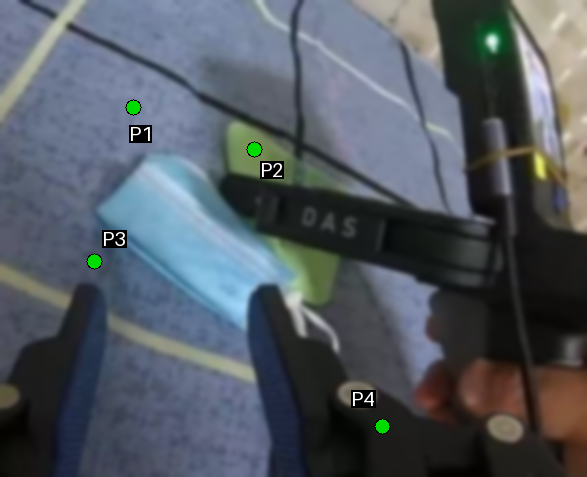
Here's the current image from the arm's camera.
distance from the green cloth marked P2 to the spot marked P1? roughly 2.8 in
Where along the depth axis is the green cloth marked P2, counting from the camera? The camera is 10.8 in from the green cloth marked P2.
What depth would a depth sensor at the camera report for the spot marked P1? The depth is 9.7 in.
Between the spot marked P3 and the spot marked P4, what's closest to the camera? The spot marked P4 is the nearer one.
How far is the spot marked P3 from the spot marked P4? That's roughly 5.9 in.
